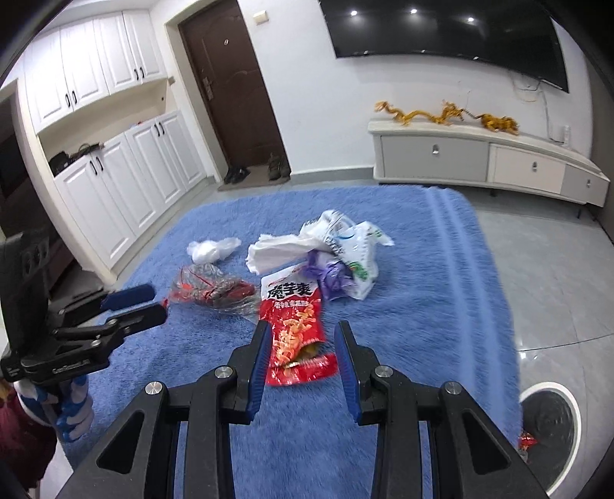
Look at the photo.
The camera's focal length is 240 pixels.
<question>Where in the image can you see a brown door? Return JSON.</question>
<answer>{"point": [230, 85]}</answer>
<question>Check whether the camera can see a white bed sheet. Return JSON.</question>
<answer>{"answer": false}</answer>
